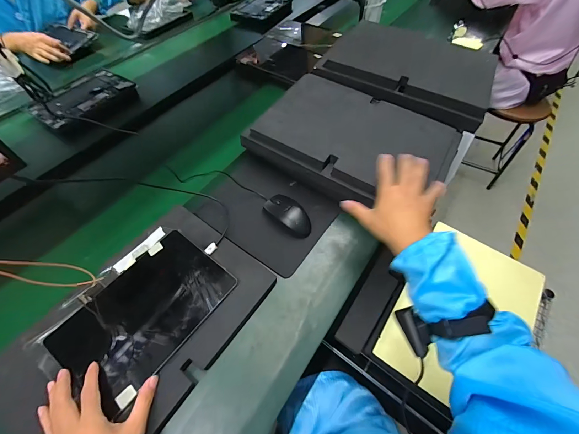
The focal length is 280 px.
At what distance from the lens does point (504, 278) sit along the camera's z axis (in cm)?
65.4

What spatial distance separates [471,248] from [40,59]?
1368 millimetres

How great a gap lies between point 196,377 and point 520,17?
1.596 meters

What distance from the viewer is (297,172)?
61.3 cm

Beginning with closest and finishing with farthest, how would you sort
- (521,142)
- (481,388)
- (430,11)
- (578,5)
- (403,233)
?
(481,388)
(403,233)
(578,5)
(430,11)
(521,142)

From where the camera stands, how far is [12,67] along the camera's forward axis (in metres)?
0.258

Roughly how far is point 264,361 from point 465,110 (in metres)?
0.701

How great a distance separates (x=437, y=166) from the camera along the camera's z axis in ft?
1.914

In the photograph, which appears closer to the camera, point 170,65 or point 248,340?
point 248,340

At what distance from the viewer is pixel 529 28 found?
3.372 ft

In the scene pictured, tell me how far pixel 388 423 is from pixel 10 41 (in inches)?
56.57

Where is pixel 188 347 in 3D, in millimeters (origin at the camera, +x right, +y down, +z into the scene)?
(-155, 202, 431)

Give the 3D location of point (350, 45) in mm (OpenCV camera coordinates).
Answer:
(163, -455, 738)

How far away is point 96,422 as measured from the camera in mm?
341

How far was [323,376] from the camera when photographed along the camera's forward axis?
1.925ft

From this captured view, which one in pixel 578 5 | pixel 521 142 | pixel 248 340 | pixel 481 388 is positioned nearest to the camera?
pixel 481 388

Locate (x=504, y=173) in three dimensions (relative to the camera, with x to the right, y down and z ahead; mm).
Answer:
(1130, -227, 1460)

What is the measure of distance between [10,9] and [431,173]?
1.389 m

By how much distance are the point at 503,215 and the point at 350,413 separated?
144.1 centimetres

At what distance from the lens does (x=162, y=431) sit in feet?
1.311

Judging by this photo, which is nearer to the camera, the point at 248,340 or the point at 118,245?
the point at 248,340

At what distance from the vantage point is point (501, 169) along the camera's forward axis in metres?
1.463

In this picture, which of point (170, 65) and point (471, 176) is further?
point (471, 176)
